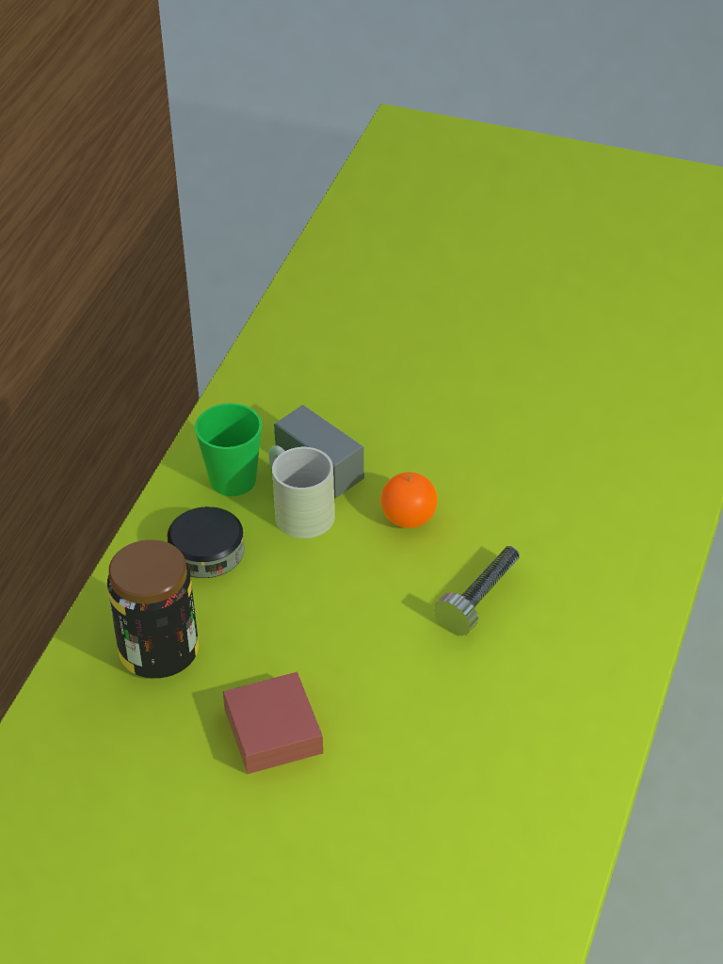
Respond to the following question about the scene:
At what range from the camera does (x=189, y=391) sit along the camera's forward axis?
326.5cm

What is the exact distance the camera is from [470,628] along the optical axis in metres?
1.975

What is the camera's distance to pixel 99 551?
3.033 meters

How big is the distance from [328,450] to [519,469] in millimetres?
231

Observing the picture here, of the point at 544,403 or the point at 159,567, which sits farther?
the point at 544,403

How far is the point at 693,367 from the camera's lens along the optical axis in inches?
90.68

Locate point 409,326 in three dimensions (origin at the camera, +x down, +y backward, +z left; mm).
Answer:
(-200, -2368, -62)

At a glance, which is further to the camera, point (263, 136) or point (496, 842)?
point (263, 136)

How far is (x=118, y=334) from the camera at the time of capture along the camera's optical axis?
290.1cm

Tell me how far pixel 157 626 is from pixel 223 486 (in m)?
0.287

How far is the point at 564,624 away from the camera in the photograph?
2008mm

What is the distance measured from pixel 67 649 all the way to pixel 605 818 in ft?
1.976

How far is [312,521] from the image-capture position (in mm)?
2087

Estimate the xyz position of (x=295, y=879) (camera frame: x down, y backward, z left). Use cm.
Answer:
(38.4, -178.3, 6.4)

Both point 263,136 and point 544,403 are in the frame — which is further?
point 263,136

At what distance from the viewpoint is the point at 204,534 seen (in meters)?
2.063

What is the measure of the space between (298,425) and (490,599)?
316mm
